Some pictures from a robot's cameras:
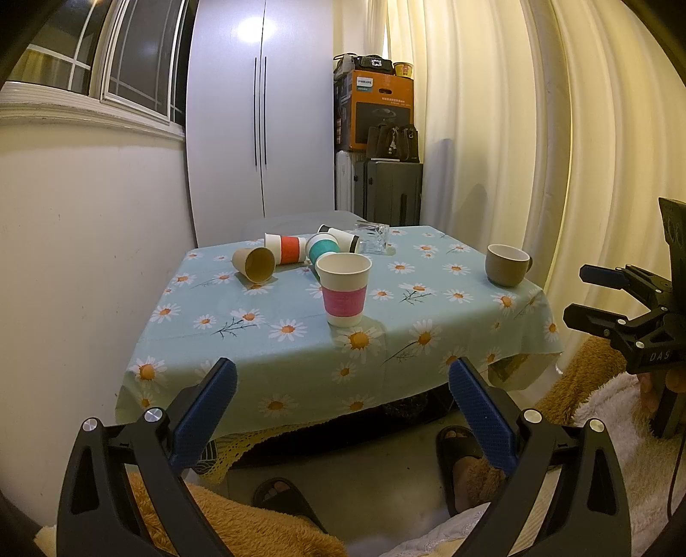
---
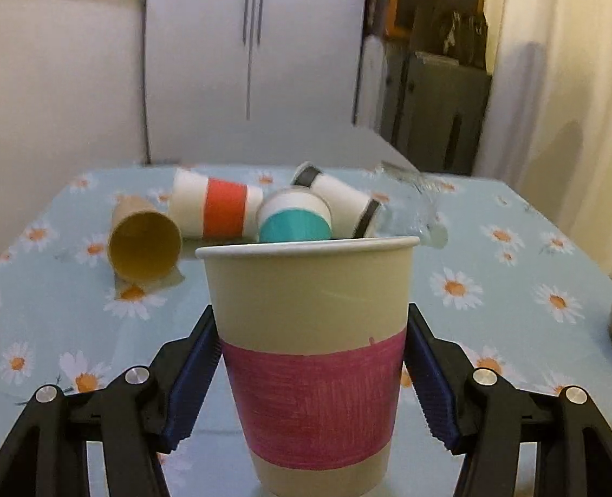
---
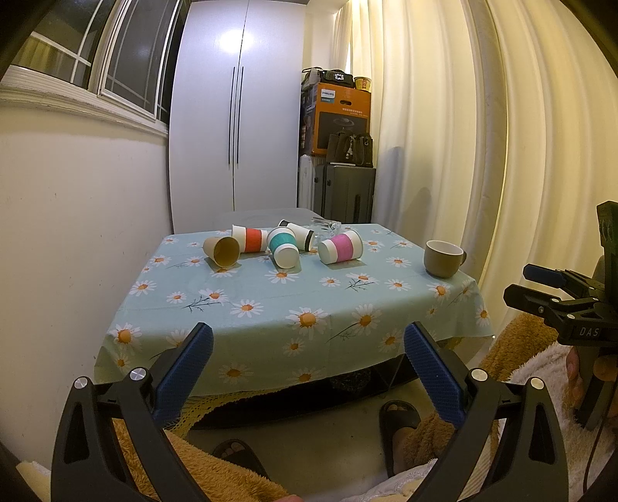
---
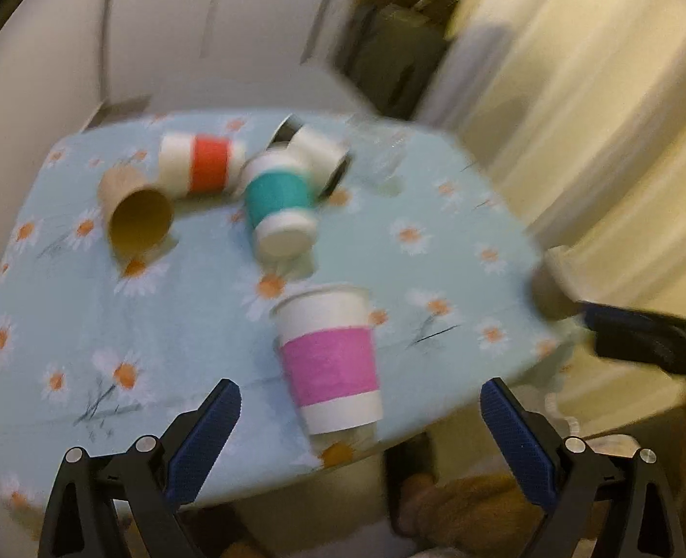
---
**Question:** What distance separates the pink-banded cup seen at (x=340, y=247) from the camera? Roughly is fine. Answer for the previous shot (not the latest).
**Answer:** It's about 54 centimeters away.

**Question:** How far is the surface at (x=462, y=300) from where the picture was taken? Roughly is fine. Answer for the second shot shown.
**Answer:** The surface at (x=462, y=300) sits about 30 centimeters away.

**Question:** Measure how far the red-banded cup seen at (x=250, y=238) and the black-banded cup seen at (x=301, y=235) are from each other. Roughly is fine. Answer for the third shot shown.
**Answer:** My estimate is 13 centimeters.

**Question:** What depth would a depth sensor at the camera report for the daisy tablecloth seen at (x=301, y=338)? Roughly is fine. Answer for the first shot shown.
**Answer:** I'd say 35 centimeters.

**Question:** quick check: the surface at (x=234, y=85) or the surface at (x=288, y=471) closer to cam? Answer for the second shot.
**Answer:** the surface at (x=288, y=471)

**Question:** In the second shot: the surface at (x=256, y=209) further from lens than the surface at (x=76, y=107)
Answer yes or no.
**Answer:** no

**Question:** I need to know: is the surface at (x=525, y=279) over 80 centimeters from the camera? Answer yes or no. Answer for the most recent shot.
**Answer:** no

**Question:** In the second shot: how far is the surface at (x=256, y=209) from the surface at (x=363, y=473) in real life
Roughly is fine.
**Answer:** The distance is about 26 centimeters.

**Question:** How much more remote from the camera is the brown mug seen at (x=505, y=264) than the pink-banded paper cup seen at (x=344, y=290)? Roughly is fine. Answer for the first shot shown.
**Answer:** That's about 11 centimeters.

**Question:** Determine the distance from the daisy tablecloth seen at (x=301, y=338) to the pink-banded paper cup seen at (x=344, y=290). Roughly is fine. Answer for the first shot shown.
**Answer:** Roughly 9 centimeters in a straight line.

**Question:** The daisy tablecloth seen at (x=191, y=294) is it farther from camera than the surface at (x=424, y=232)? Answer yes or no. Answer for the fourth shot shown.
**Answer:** no

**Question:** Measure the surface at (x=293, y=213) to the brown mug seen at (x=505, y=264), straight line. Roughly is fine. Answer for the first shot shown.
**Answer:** 156 centimeters

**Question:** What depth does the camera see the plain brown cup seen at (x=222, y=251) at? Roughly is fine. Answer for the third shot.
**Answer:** I'd say 51 centimeters.

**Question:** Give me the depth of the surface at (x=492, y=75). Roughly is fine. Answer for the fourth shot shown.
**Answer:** I'd estimate 77 centimeters.

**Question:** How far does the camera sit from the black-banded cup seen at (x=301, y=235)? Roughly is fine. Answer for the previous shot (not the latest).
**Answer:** Looks like 61 centimeters.

